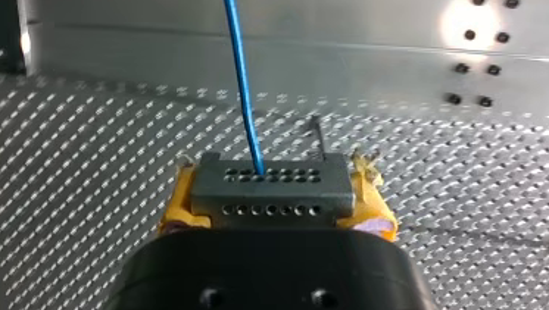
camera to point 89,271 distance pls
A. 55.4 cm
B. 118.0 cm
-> A
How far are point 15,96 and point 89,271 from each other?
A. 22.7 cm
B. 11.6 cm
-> A
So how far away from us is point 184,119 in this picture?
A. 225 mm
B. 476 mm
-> B
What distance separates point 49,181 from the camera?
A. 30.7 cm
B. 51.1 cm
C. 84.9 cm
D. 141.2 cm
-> B
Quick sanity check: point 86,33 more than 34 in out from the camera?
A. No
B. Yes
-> A
